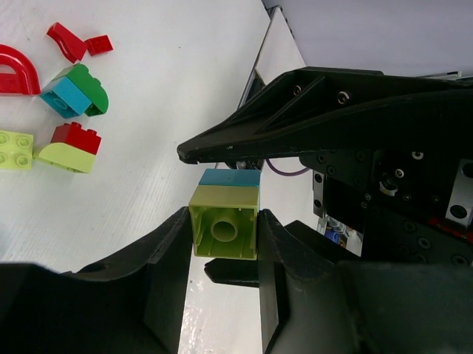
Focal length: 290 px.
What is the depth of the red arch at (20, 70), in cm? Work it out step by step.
Actual span ≈ 3.5 cm
Opposite edges: (20, 51), (20, 94)
Apparent span = 94 − 51 = 43 px
Distance from the camera = focal length × actual span / apparent span = 290 × 3.5 / 43 = 23.6 cm
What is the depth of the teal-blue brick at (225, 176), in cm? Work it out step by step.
Actual span ≈ 3.1 cm
Opposite edges: (202, 176), (259, 178)
Apparent span = √((259 − 202)² + (178 − 176)²) = 57 px
Distance from the camera = focal length × actual span / apparent span = 290 × 3.1 / 57 = 15.8 cm
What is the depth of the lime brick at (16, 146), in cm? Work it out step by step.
Actual span ≈ 3.0 cm
Opposite edges: (16, 133), (16, 169)
Apparent span = 169 − 133 = 36 px
Distance from the camera = focal length × actual span / apparent span = 290 × 3.0 / 36 = 24.2 cm
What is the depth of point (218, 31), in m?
0.471
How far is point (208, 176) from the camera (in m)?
0.154
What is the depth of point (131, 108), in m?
0.347
